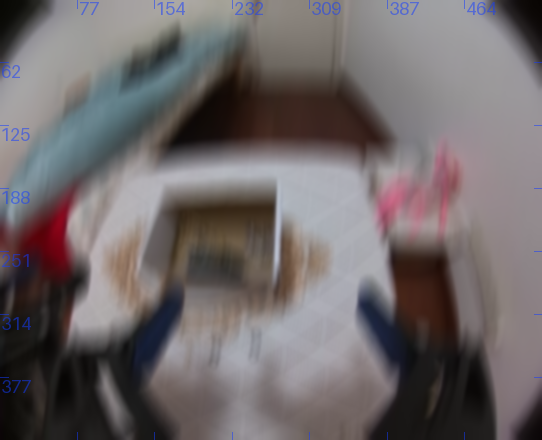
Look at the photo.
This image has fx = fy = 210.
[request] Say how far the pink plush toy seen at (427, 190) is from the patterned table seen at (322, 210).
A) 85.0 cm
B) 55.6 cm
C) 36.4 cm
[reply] B
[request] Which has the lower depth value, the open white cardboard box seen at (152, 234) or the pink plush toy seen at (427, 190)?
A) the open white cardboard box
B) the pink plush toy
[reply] A
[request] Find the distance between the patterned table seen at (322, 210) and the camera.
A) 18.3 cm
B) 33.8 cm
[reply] B
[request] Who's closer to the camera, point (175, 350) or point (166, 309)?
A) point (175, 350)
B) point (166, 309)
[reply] B
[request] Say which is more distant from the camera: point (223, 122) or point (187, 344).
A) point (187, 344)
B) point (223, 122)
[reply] B
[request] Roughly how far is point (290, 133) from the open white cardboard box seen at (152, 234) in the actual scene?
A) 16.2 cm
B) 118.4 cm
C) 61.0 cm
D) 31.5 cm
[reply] B
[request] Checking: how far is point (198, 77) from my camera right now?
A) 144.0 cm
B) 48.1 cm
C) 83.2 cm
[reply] C
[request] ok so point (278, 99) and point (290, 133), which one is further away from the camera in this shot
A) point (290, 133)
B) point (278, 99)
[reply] B
